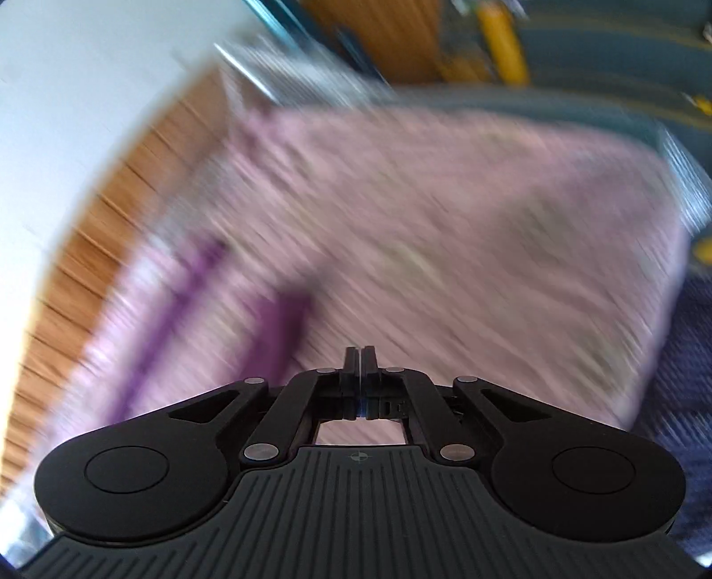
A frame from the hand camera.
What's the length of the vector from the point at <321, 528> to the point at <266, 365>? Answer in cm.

Approximately 29.7 cm.

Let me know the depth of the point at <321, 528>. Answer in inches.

Approximately 1.6 in.

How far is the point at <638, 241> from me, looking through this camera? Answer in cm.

Approximately 18.2 cm.

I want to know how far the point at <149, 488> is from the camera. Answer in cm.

Approximately 4.2 cm.

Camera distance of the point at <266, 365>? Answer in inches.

Approximately 12.6 in.

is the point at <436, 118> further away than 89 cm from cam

No.

